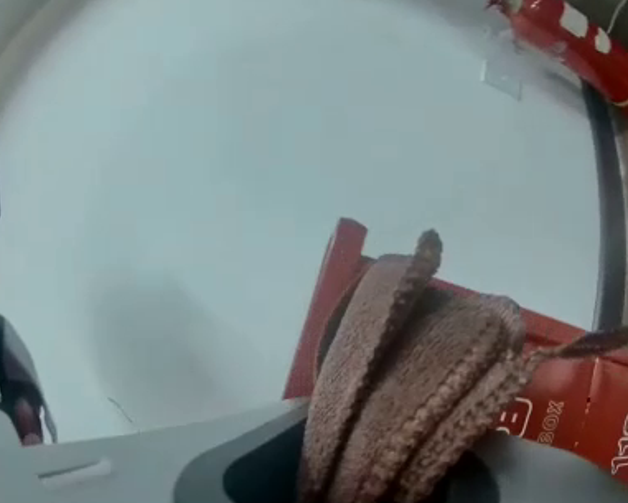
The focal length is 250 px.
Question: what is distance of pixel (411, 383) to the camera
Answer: 0.057 m.

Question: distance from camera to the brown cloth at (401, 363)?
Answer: 0.062 m.

